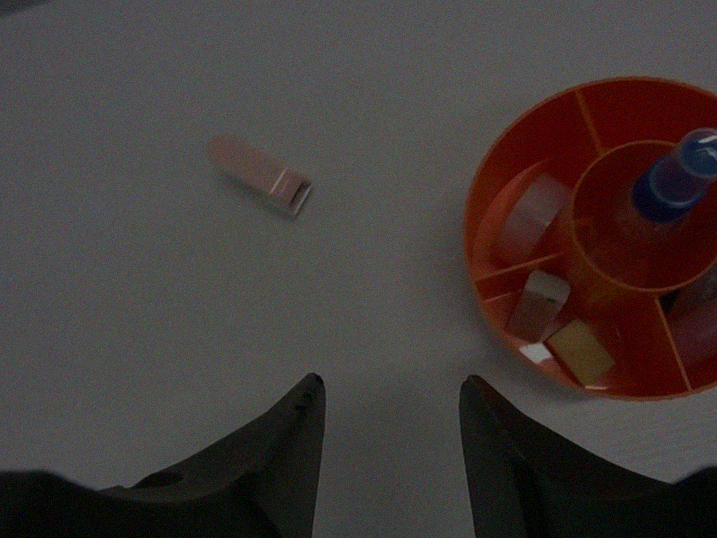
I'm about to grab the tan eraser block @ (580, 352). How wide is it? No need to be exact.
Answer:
About 0.02 m.
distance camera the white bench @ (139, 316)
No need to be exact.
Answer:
Looks like 0.35 m.
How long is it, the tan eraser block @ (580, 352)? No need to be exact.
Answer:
Probably 0.03 m.
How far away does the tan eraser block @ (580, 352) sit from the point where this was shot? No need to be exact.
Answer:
Somewhere near 0.26 m.
